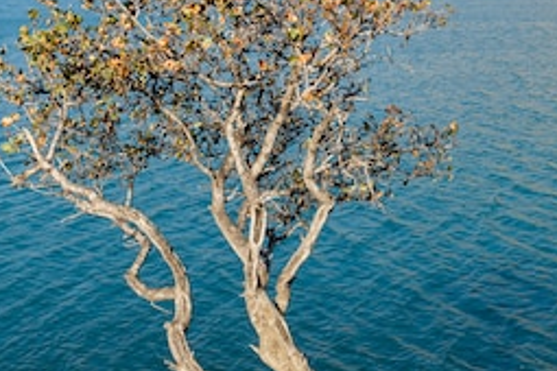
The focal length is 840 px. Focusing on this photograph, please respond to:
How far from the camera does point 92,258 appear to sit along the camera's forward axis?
41.1 metres

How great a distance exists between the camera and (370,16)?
18268 mm

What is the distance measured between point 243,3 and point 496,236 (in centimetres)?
2493

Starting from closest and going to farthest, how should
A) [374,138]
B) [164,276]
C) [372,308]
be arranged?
[374,138]
[372,308]
[164,276]

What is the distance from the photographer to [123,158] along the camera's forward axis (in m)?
22.8

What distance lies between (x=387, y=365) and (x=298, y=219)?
7.96m

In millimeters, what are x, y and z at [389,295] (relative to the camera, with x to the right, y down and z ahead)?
(4506, 4396, 33927)

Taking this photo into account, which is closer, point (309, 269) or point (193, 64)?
point (193, 64)

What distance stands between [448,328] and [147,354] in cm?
1071

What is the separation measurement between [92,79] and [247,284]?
621 cm

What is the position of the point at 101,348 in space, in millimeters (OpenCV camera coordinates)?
(-6135, 5672, 31757)

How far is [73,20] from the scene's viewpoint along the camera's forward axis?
1809cm

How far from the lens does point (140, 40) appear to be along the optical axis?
19.5 m

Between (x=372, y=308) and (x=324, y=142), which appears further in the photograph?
(x=372, y=308)

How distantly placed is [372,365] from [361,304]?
4917 mm

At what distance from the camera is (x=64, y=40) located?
62.4ft

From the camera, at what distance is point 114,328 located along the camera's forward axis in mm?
33375

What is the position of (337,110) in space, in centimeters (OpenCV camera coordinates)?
(143, -182, 2021)

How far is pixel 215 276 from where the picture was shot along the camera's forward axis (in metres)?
37.5

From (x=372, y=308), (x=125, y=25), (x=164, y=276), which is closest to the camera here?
(x=125, y=25)

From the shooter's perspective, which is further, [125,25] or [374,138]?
[374,138]

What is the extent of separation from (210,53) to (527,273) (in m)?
20.7

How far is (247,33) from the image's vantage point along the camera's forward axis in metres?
18.4
